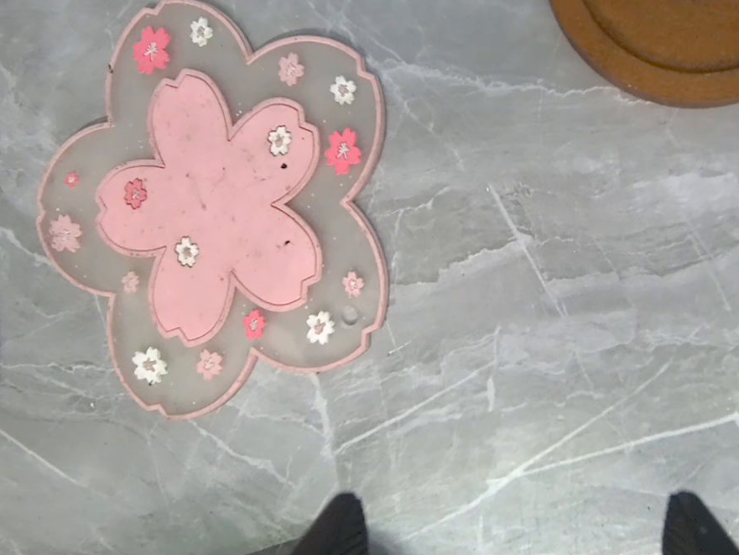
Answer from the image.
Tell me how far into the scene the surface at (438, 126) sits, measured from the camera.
I'd say 0.207 m.
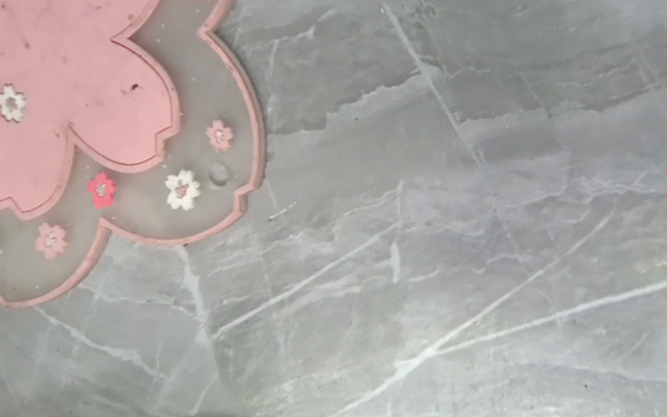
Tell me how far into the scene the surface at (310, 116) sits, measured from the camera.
I'd say 0.173 m.
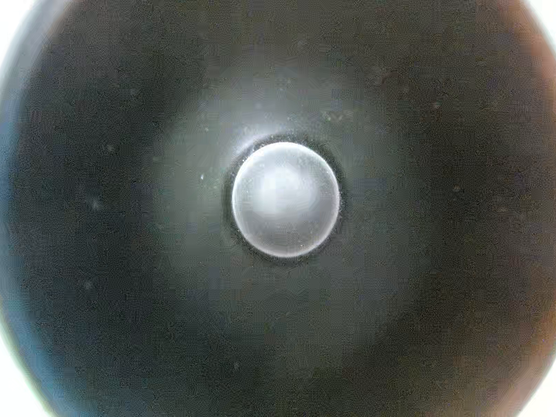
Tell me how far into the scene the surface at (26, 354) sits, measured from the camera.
I'd say 0.060 m.
